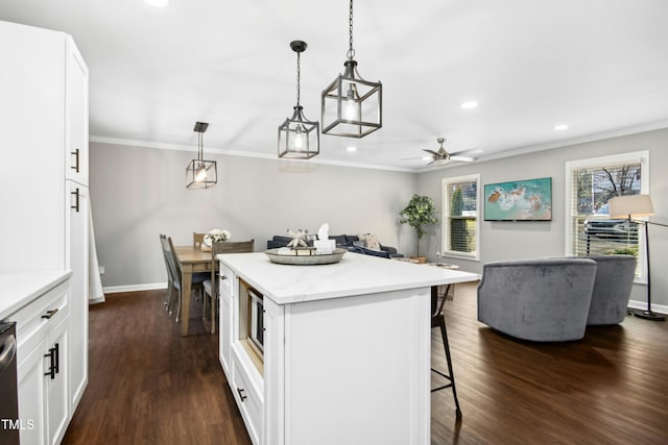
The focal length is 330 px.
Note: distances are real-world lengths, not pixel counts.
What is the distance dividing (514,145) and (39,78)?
5.99 meters

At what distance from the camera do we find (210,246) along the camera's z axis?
4.24 m

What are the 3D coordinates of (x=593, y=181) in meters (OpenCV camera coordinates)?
(3.86, -0.61, 4.98)

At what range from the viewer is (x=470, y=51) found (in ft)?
8.29

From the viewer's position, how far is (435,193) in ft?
24.9

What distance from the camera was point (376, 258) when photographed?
7.82 ft

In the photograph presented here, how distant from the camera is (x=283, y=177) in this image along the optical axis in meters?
6.57

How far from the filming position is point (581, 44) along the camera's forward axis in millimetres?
2414

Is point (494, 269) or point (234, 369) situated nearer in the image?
point (234, 369)

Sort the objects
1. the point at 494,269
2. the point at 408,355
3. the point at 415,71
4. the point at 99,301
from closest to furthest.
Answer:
the point at 408,355 → the point at 415,71 → the point at 494,269 → the point at 99,301

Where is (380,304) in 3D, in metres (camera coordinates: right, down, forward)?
(0.20, 0.36, 1.46)

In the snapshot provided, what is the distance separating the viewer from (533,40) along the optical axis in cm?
237

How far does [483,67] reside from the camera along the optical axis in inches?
110

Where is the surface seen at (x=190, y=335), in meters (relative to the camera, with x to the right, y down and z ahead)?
(-1.47, 1.16, 3.43)

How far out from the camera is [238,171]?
242 inches

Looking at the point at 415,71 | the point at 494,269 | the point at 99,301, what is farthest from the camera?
the point at 99,301

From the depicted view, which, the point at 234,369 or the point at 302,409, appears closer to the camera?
the point at 302,409

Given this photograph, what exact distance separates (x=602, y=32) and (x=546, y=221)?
3813 mm

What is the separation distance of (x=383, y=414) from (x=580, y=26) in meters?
2.67

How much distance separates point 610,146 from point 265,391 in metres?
5.67

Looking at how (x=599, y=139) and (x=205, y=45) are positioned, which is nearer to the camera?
(x=205, y=45)

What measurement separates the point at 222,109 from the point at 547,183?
5051 millimetres

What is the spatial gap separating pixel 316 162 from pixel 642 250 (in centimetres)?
536
